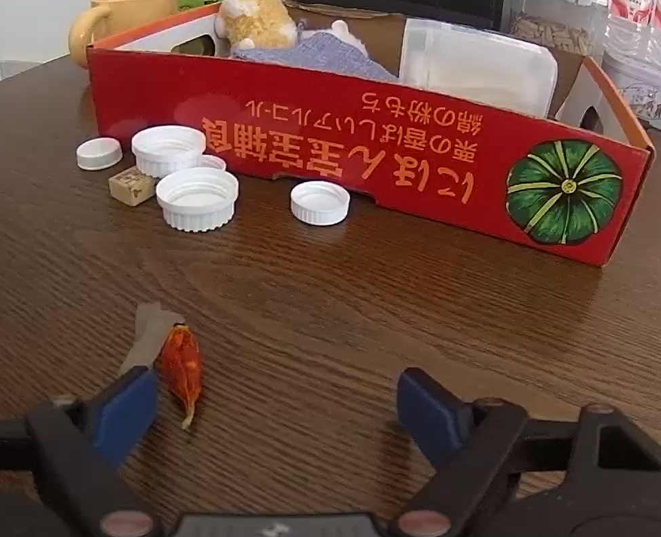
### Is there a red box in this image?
Yes.

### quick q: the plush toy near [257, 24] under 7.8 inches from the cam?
No.

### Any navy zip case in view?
No.

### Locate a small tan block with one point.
[131, 189]

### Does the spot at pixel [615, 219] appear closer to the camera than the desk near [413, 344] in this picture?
No.

